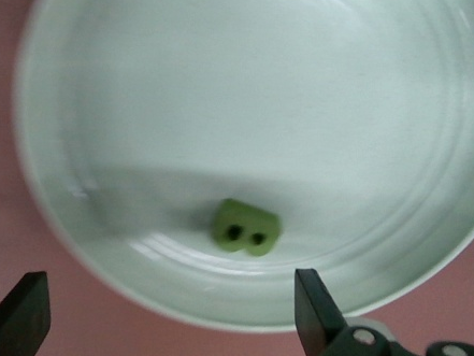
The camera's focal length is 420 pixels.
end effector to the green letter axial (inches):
1.3
